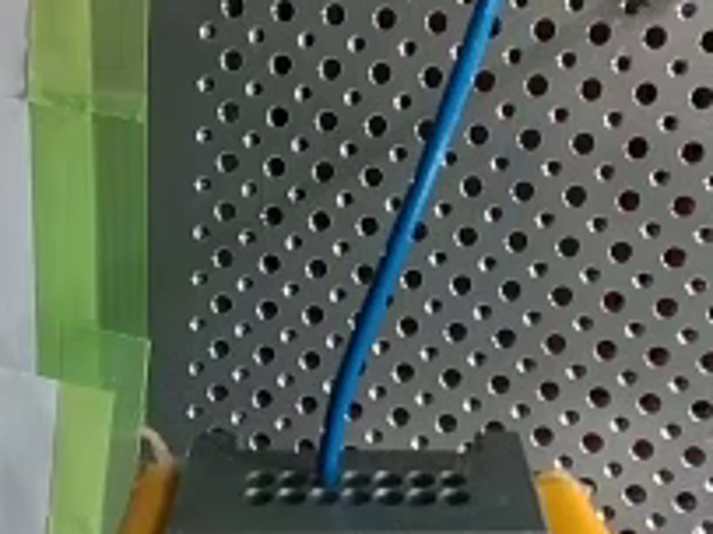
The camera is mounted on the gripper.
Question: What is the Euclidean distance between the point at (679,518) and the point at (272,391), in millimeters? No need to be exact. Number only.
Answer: 178

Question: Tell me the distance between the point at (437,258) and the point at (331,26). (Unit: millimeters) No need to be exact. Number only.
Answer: 100

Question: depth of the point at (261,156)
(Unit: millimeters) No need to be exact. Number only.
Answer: 432

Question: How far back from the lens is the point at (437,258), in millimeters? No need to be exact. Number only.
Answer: 432

